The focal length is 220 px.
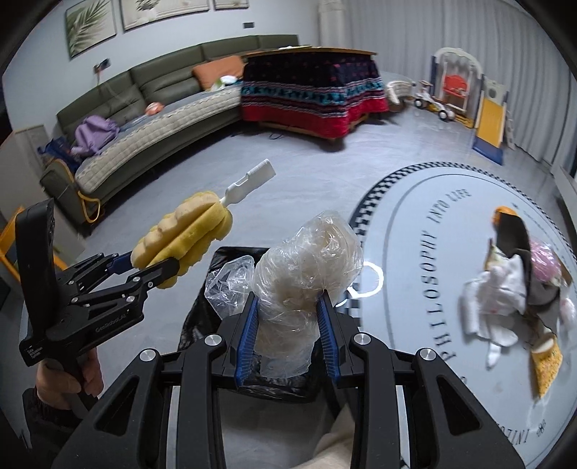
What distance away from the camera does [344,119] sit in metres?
1.234

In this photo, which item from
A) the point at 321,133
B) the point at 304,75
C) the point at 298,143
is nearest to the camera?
the point at 304,75

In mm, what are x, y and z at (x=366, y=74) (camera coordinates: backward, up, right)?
(-1279, 1313, 609)

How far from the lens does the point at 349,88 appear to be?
1.207m

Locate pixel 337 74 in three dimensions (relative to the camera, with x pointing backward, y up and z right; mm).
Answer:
(-1006, 1000, 291)

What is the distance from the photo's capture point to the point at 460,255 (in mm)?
286

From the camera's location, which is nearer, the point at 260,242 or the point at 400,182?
the point at 400,182

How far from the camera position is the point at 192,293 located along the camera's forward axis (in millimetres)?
786

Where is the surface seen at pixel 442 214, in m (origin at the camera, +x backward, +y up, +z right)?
(-0.347, 0.056, 0.296)

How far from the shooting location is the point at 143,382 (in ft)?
0.162

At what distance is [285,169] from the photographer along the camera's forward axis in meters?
1.269

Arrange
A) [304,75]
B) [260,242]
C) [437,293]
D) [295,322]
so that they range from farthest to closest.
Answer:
[304,75], [260,242], [437,293], [295,322]

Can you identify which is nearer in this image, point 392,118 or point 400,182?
point 400,182

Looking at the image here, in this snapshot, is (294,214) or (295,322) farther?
(294,214)

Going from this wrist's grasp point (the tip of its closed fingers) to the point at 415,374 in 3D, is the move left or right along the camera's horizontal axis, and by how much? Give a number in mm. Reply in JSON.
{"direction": "right", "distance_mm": 44}

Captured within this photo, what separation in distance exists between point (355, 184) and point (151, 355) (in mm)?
1195

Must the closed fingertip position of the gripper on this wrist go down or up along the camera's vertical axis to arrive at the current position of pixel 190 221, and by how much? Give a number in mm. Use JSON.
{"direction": "up", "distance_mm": 56}

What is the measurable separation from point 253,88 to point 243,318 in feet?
5.872

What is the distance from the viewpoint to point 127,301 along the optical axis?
0.407 feet

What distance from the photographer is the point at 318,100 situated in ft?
3.825

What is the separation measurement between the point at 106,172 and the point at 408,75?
4.031 metres

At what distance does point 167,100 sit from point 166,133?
63.0 cm

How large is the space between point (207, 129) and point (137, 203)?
0.779 meters

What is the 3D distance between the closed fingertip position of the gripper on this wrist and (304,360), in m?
0.048

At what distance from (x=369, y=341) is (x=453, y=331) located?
0.248m

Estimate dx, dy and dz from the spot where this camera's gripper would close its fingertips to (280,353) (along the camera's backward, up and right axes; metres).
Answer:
(-0.001, -0.034, -0.006)

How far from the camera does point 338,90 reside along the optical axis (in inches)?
42.17
